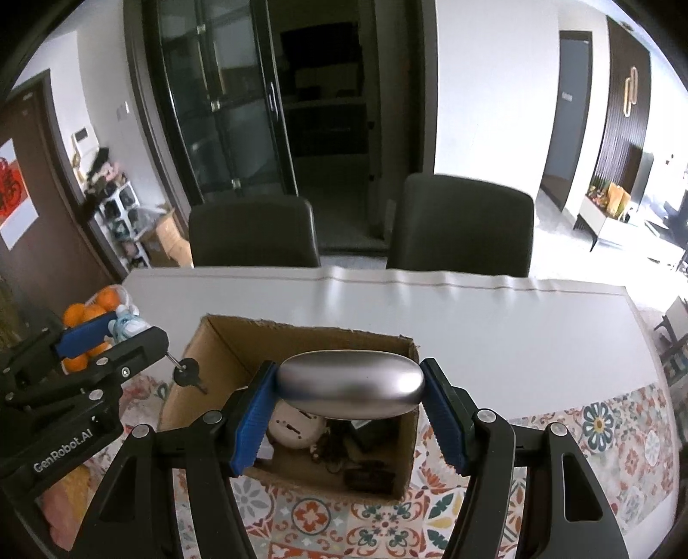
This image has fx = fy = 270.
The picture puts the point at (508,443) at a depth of 59 millimeters.
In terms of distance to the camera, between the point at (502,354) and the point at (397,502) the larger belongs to the point at (502,354).
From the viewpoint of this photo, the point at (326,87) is 2270 millimeters away.
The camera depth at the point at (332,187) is 2324 millimeters.
